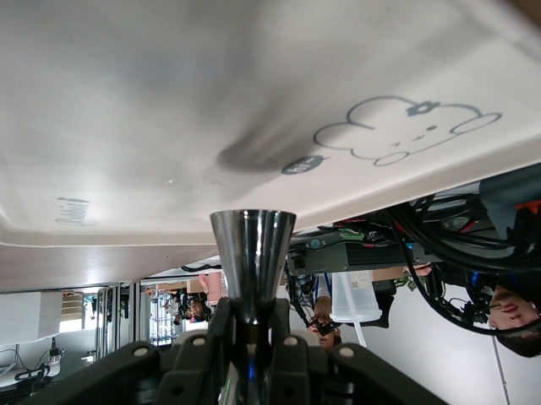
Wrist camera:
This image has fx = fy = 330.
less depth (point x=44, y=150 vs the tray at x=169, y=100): tray at x=169, y=100
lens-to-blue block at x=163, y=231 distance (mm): Not in frame
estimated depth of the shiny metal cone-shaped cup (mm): 139
